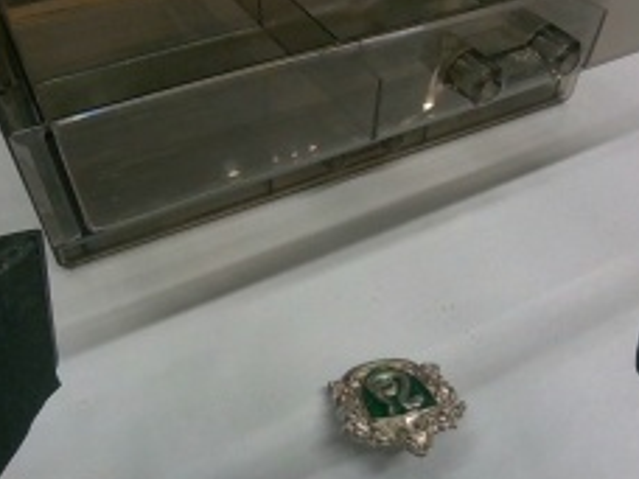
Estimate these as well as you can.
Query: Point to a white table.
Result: (536, 203)
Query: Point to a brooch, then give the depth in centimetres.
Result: (396, 407), 16.7 cm
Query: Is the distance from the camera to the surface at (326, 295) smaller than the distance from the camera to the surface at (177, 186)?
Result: No
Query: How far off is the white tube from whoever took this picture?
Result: White tube not found
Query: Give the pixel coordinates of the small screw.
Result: Not found
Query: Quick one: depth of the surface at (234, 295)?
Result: 20.9 cm
